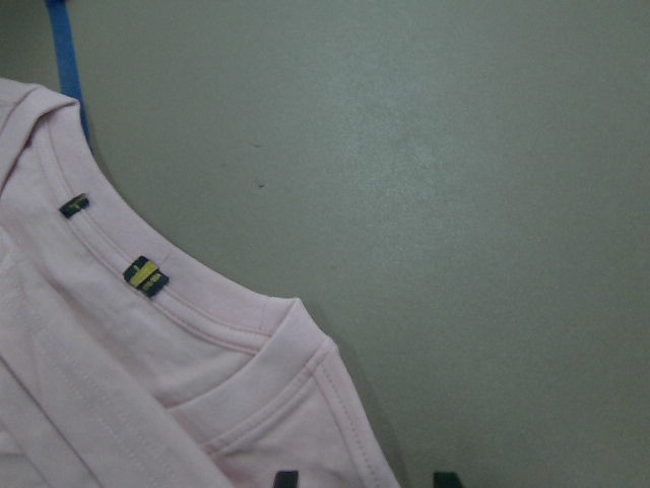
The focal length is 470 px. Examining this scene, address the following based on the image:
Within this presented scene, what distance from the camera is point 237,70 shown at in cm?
23.6

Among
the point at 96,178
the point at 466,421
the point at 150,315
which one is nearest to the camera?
the point at 466,421

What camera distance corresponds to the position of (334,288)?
0.621 ft

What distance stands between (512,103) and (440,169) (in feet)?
0.163

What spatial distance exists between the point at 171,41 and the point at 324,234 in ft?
0.457

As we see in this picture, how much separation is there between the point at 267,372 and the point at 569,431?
10.9 centimetres

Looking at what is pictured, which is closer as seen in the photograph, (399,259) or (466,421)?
(466,421)

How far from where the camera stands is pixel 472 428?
0.166 m

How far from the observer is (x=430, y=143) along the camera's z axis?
0.212m

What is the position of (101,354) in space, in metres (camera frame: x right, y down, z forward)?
(-0.087, 0.043, 0.180)

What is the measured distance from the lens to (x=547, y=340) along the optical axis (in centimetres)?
17.6

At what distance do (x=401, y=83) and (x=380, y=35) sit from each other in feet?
0.108

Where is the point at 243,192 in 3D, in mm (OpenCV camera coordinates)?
(-37, -22, 209)

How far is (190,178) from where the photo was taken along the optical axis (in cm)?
21.4

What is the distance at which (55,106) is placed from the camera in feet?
0.758

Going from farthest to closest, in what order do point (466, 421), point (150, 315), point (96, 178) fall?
point (96, 178), point (150, 315), point (466, 421)

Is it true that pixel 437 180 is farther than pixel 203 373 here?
Yes

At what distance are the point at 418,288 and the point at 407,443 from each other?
57 mm

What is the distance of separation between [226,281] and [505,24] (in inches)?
7.32

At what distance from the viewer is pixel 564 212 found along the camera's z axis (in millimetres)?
195

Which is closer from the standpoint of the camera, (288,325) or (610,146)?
(288,325)

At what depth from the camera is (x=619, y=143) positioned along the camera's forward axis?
20.5cm

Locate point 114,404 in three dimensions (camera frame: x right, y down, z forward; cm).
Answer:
(-7.8, 6.0, 17.3)
